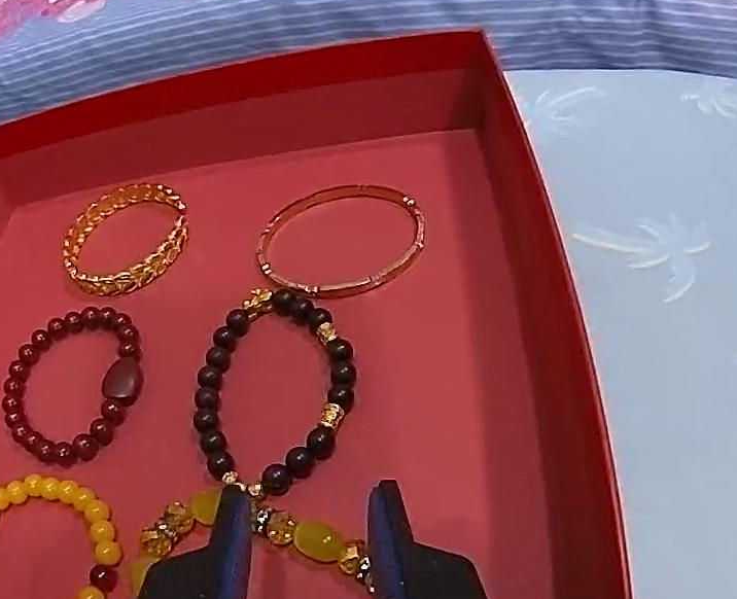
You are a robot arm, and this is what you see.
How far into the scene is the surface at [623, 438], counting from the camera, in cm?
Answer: Maybe 16.6 centimeters.
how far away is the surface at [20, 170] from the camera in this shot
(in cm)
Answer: It's roughly 27.1 centimeters from the lens.
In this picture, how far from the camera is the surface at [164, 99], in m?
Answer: Around 0.252 meters.
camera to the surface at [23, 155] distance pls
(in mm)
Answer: Looks like 266 millimeters.
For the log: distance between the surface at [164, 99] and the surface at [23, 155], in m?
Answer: Estimated: 0.080 meters.
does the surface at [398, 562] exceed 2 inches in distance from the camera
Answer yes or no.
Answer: yes
